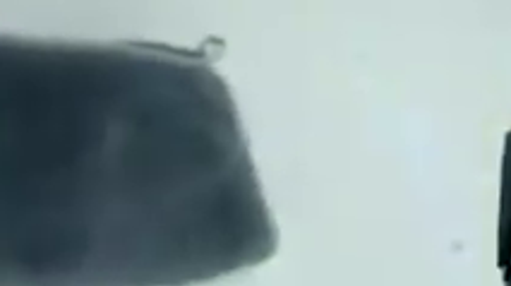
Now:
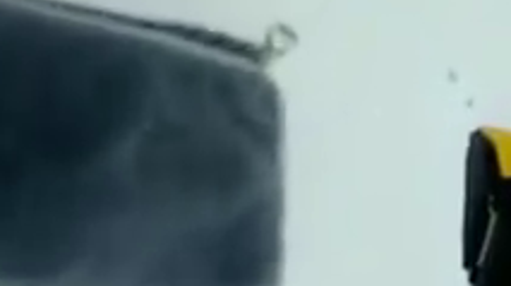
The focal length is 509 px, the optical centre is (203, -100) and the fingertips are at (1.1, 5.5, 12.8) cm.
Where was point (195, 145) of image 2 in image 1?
[161, 129]
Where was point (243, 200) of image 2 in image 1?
[218, 170]
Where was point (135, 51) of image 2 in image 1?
[93, 62]
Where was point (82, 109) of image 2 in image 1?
[56, 115]
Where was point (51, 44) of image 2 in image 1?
[18, 65]
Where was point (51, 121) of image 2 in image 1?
[36, 127]
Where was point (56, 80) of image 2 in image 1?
[28, 94]
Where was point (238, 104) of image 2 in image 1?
[192, 91]
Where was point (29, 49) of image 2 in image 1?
[0, 70]
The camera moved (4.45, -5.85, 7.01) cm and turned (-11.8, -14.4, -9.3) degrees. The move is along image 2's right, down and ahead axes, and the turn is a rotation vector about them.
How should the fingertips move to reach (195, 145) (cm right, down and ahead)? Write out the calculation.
In image 1: (161, 129)
Lens distortion: large, but it has little effect on this depth
With the camera's turn undone = (161, 129) rotated by (11.8, 14.4, 9.3) degrees = (262, 14)
Parallax in y = 14 − 145 = -131 px
Pixels from centre = 14 − (-100) = 114 px
Depth = (focal length × move down − pixels from centre × move ahead) / parallax = (509 × (-5.85) − 114 × 7.01) / (-131) = (-2977.65 − 799.14) / (-131) = -3776.79 / (-131) = 28.8 cm
Right of the camera ≈ -0.5 cm
Down from the camera ≈ 15.0 cm
Offset = (right, down, depth) − fingertips = (-0.5, 15.0, 28.8) − (1.1, 5.5, 12.8) = (-1.6, 9.5, 16.0) cm
Would the fingertips close on that exact spot? no
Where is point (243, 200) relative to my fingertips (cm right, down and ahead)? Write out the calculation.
In image 1: (218, 170)
Lens distortion: too large to triangulate
Depth by eye ≈ 27.2 cm
Right of the camera ≈ 2.4 cm
Down from the camera ≈ 18.3 cm
Offset = (right, down, depth) − fingertips = (2.4, 18.3, 27.2) − (1.1, 5.5, 12.8) = (1.3, 12.8, 14.4) cm
Would the fingertips close on that exact spot? no
